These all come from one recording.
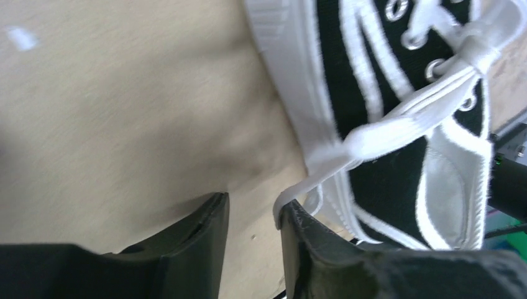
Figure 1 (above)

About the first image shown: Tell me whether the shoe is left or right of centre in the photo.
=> Right
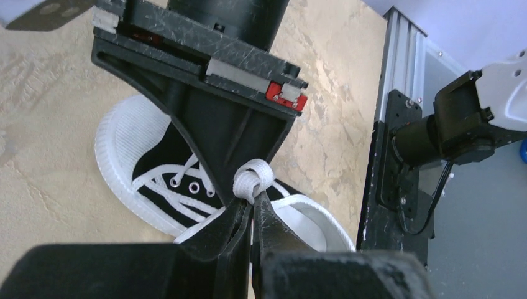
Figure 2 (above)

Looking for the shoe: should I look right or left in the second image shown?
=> Left
